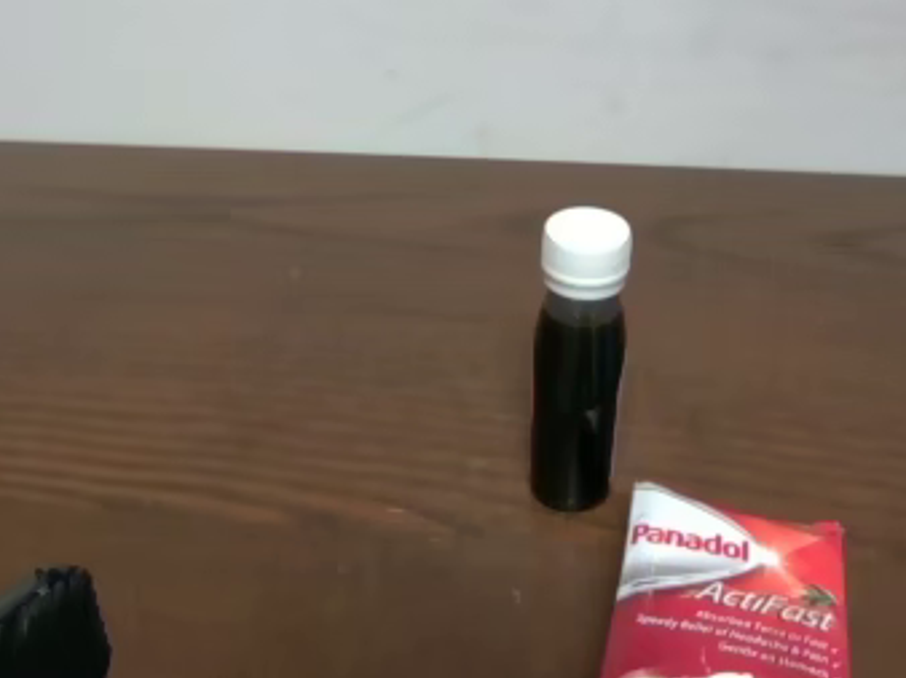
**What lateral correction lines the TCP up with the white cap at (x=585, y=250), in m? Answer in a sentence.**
Lining my fingers up with the white cap at (x=585, y=250) takes a sideways move of 0.030 m right.

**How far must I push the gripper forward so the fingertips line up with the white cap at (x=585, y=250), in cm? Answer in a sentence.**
The axial distance from the jaws to the white cap at (x=585, y=250) is 19.2 cm.

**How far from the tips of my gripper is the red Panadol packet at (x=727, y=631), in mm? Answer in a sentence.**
Measured from the fingertips, the red Panadol packet at (x=727, y=631) is 176 mm away.

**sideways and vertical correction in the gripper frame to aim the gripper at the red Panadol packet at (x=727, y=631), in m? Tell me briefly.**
Shift 0.067 m right and 0.121 m down.

